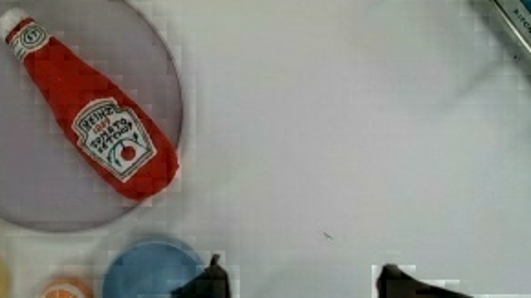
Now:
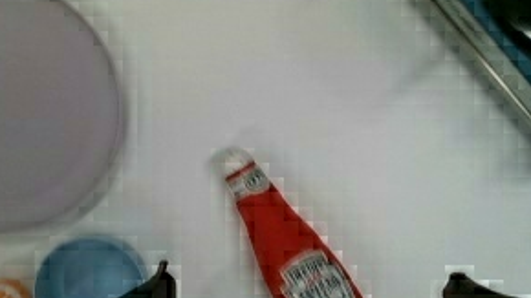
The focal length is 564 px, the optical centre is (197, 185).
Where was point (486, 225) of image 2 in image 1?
[397, 200]
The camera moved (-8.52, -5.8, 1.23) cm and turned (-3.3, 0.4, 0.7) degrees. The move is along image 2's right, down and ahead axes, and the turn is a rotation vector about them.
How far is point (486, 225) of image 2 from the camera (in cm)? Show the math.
Same point in image 1: (397, 200)
Lens distortion: small
Without the rotation = (397, 200) rotated by (3.3, -0.4, -0.7) degrees = (393, 165)
Parallax in x = 393 - 486 = -93 px
Pixels from centre = 393 - 197 = 196 px
Depth = (focal length * move right - pixels from centre * move ahead) / parallax = (564 * (-8.52) - 196 * 1.23) / (-93) = (-4805.28 - 241.08) / (-93) = -5046.36 / (-93) = 54.3 cm
